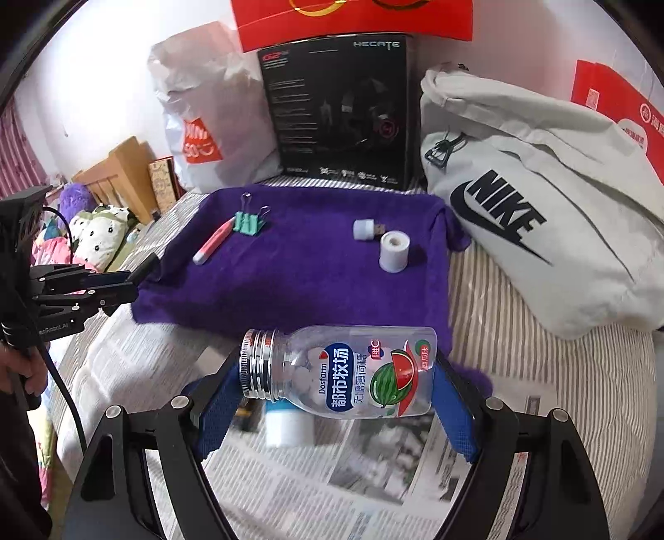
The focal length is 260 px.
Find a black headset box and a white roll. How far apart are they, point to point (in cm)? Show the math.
Black headset box: pixel (340, 94), depth ~ 26.7 cm
White roll: pixel (395, 242), depth ~ 25.1 cm
Gap across the image ~ 21.3 cm
Depth gap = 26.7 - 25.1 = 1.6 cm
Total distance = sqrt(gap across the image**2 + depth gap**2) = sqrt(21.3**2 + 1.6**2) = 21.4 cm
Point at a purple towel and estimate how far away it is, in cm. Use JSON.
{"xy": [305, 272], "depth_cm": 27.2}
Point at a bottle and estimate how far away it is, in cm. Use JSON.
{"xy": [335, 372], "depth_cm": 9.2}
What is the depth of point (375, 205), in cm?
30.1
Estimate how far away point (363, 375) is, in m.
0.092
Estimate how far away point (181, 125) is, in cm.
31.2
